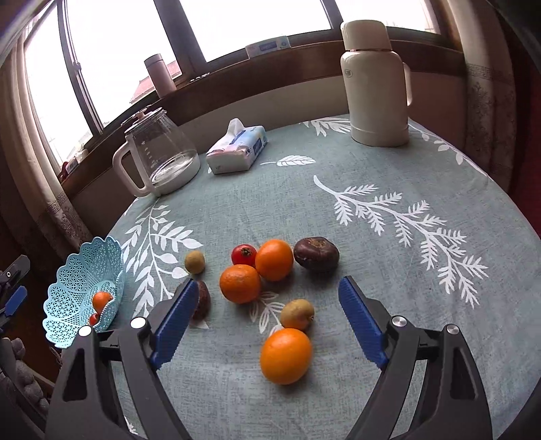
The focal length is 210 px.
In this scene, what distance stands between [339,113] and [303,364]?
648 millimetres

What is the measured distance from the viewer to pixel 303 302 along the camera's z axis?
0.16 m

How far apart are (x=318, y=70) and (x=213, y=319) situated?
645mm

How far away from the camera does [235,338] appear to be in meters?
0.17

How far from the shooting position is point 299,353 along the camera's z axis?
0.400ft

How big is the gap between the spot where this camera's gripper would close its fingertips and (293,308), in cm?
4.2

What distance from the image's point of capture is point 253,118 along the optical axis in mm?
574

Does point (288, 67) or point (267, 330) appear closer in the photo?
point (267, 330)

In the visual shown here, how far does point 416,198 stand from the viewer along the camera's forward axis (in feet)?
0.71

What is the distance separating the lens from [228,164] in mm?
401

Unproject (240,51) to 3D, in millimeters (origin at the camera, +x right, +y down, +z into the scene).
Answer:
(-97, -598, 539)

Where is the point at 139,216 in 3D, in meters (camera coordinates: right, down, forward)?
(-0.293, -0.017, 0.409)

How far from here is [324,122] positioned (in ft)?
1.52

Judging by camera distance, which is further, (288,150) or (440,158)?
(288,150)

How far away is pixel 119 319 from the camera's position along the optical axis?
217 mm

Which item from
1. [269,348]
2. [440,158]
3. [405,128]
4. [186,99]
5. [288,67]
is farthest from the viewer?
[186,99]

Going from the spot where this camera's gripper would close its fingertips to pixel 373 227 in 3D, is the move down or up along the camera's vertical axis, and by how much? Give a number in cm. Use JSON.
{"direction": "up", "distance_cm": 3.2}

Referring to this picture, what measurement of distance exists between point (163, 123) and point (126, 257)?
296 mm

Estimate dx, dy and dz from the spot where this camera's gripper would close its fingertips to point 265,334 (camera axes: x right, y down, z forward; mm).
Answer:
(-3, 61, 36)

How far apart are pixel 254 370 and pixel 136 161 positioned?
46.0 centimetres

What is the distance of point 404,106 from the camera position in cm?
27.9

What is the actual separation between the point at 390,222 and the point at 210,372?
0.24 m

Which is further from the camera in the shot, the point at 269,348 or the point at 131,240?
the point at 131,240

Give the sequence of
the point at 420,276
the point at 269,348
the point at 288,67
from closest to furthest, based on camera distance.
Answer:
1. the point at 269,348
2. the point at 420,276
3. the point at 288,67

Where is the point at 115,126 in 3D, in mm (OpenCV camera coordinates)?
(-664, -420, 648)

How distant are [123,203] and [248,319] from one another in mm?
849

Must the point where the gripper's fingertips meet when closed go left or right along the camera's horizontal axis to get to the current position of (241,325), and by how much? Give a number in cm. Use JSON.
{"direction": "left", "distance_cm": 2.7}
